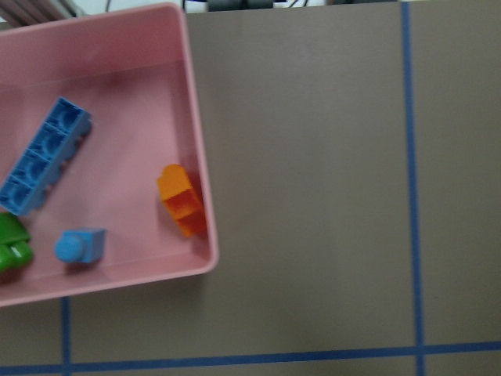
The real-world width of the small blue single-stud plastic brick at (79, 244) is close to 35 mm.
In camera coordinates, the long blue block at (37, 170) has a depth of 384 mm.
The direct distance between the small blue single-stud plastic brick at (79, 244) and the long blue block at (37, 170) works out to 103 mm.
